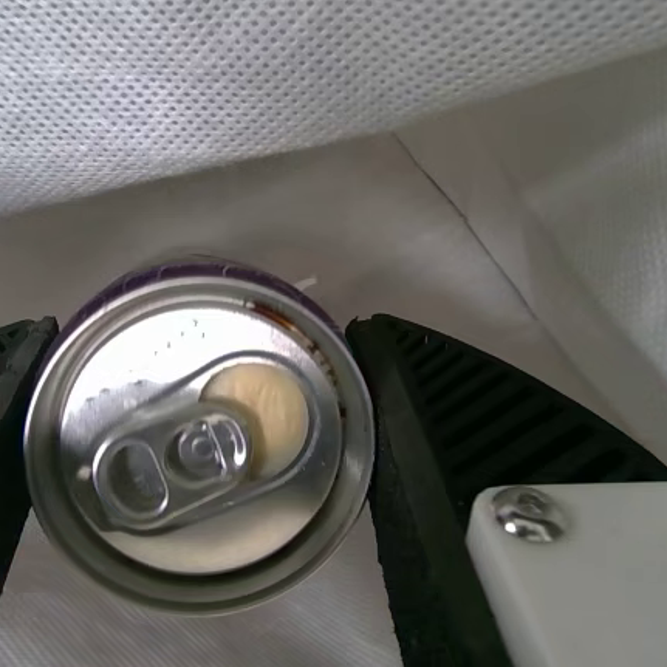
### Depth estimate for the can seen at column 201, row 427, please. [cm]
The z-distance from the camera to the can seen at column 201, row 427 is 9.3 cm.

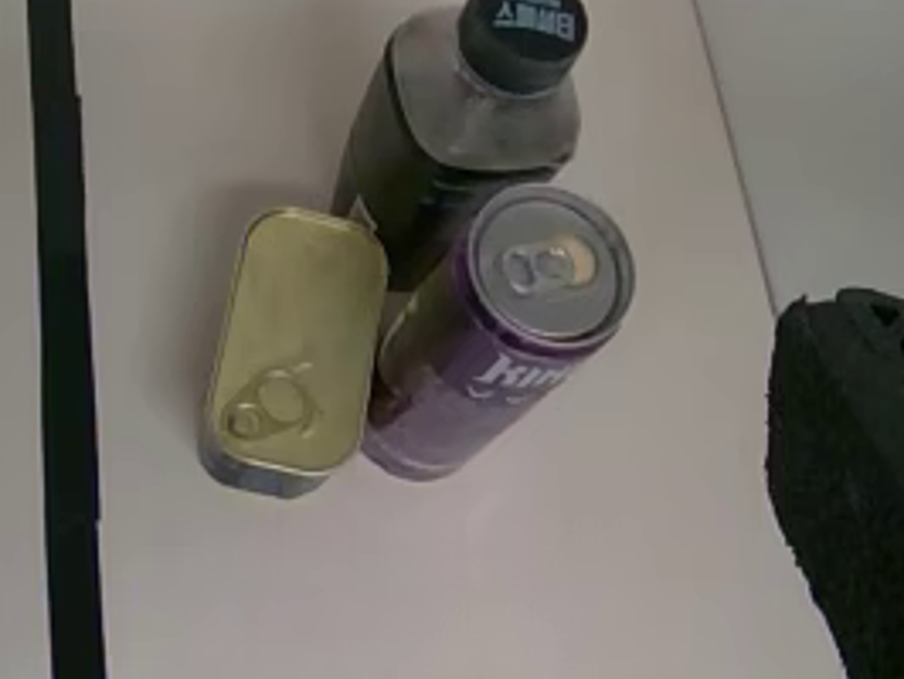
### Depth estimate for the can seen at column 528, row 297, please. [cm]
The z-distance from the camera to the can seen at column 528, row 297 is 40.0 cm.

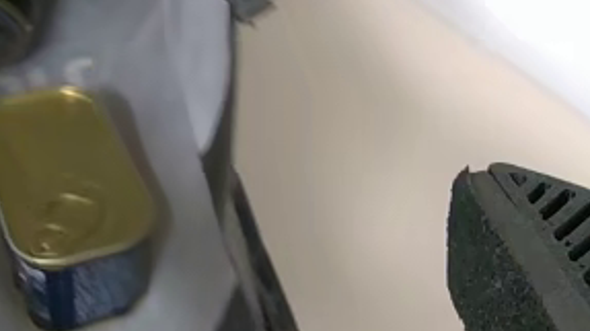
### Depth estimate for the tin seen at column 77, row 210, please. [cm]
The z-distance from the camera to the tin seen at column 77, row 210 is 31.4 cm.

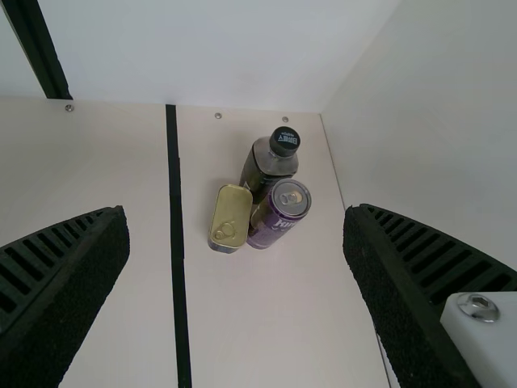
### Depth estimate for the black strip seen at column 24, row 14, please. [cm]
The z-distance from the camera to the black strip seen at column 24, row 14 is 40.5 cm.

